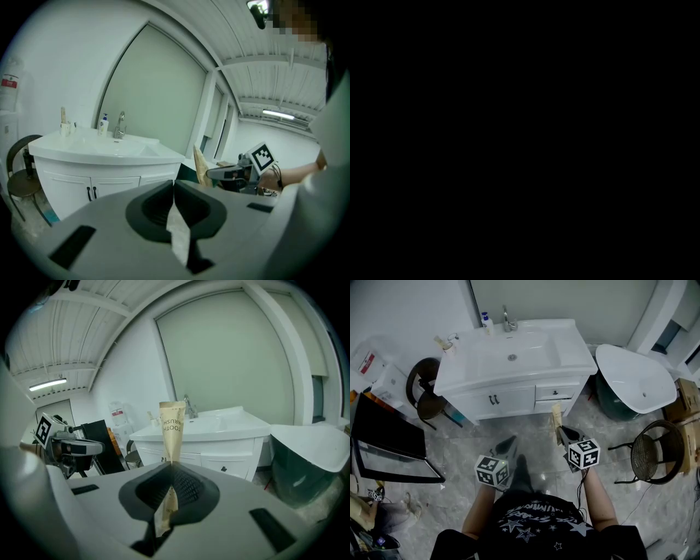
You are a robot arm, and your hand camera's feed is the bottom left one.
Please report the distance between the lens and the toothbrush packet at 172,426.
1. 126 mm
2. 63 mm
1

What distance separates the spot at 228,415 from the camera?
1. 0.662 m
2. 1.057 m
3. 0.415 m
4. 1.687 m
1

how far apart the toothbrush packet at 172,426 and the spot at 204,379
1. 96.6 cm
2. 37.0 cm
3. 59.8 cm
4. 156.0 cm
1

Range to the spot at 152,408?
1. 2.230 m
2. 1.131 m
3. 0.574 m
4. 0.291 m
2

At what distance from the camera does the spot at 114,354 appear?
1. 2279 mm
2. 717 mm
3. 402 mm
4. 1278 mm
4

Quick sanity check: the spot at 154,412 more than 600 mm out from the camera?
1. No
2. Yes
2

